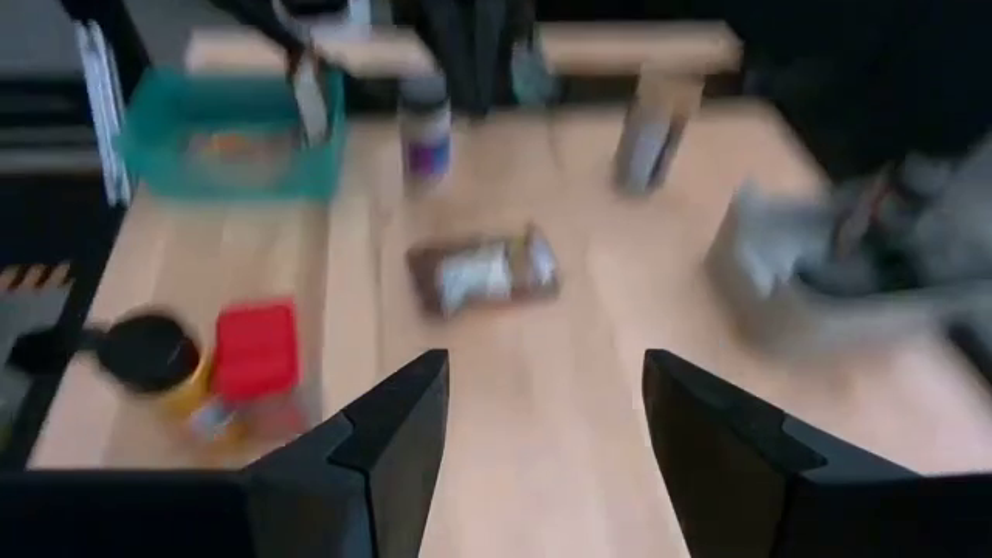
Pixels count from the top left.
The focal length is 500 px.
What's the biggest dimension of the packet in metres?
0.123 m
Compute the depth of the packet in camera coordinates. Give it in metres.
0.428 m
